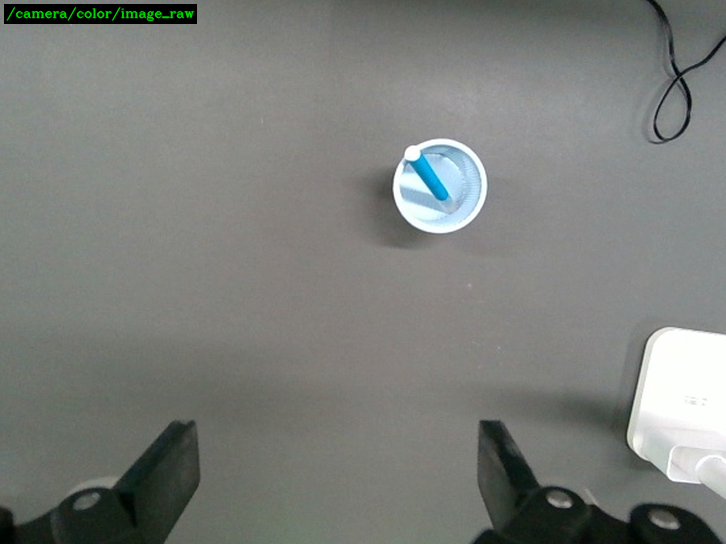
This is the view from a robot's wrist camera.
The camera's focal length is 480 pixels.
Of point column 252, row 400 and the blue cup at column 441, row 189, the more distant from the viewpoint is point column 252, row 400.
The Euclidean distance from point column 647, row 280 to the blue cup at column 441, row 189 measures 28.6 centimetres.
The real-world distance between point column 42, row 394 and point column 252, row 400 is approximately 26.5 centimetres.
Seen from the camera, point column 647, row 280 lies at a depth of 57.0 centimetres.
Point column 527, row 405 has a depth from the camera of 59.3 centimetres.
